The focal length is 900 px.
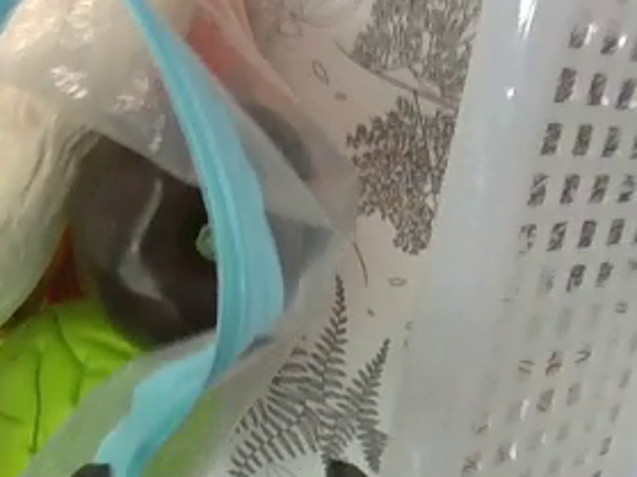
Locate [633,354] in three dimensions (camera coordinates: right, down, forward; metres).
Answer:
(0.086, 0.033, 0.254)

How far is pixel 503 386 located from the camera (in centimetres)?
20.3

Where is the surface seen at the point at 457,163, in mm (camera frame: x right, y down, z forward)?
(27, -14, 183)

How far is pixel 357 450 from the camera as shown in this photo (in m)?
0.321

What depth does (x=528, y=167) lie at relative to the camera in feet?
0.603

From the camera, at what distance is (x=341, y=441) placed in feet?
1.061

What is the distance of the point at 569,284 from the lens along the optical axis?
0.712ft

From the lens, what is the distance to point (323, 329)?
32.3cm

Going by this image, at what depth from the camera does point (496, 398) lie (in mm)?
203

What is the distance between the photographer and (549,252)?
0.665ft

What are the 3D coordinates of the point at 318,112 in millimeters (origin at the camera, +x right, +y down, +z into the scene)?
(-1, -42, 316)

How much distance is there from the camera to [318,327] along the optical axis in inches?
12.74
